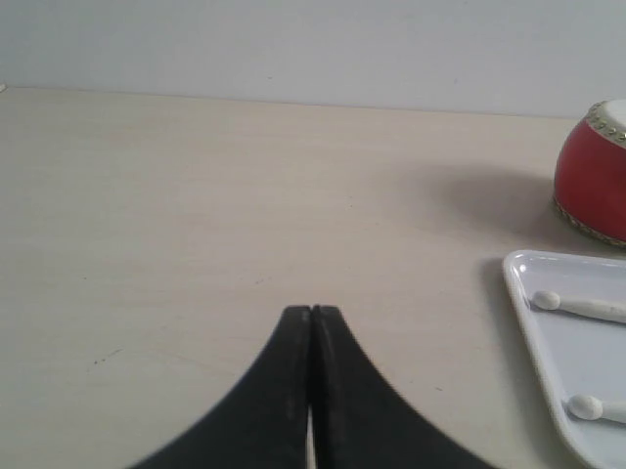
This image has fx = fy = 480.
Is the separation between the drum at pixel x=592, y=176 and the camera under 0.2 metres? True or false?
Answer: false
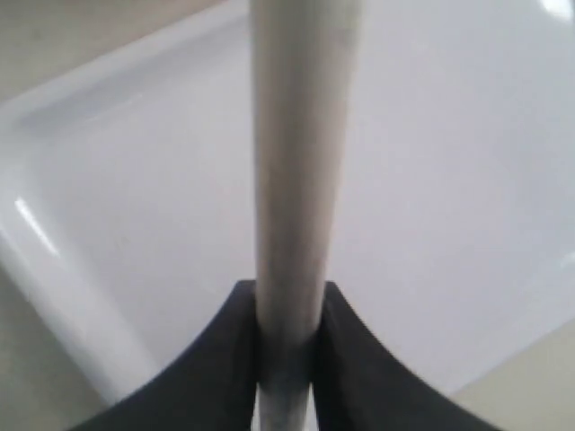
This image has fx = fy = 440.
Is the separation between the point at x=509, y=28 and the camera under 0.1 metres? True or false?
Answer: false
